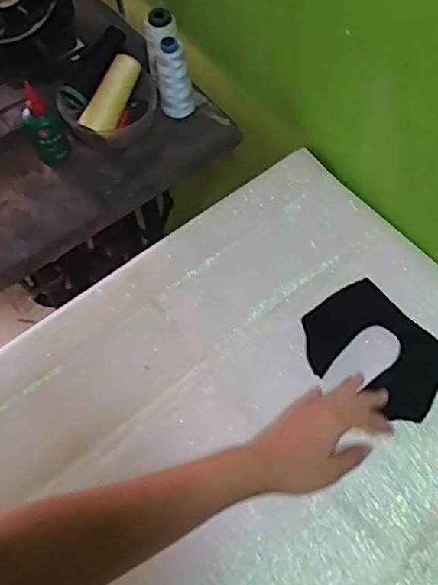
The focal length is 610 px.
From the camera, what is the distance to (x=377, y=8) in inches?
21.86

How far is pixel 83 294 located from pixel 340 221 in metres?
0.31

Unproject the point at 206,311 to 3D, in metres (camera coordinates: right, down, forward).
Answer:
(-0.010, 0.019, 0.697)

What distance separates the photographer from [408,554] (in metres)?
0.56

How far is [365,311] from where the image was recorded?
2.216 ft

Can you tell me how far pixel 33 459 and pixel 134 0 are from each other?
0.70m

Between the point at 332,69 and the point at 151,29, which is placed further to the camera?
the point at 151,29

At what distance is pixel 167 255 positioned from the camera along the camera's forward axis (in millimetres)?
725

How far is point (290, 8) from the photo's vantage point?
2.179 feet

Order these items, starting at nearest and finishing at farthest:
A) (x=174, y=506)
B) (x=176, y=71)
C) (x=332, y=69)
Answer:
1. (x=174, y=506)
2. (x=332, y=69)
3. (x=176, y=71)

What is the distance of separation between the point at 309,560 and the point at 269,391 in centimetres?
16.2

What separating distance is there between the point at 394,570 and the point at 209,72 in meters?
0.71

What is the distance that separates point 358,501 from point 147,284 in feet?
1.06

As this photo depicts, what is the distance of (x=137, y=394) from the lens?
65.6 centimetres

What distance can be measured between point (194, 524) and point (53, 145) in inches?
19.68

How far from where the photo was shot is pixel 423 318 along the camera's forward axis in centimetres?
67.2

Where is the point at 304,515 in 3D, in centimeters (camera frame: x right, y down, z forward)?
(8.4, 20.5, 58.6)

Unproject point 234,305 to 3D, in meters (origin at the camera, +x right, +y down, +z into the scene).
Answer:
(0.021, 0.012, 0.699)

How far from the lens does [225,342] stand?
0.68 meters

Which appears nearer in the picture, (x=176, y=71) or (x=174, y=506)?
(x=174, y=506)

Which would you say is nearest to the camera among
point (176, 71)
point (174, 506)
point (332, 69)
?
point (174, 506)

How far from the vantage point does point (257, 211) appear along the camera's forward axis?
0.74 m
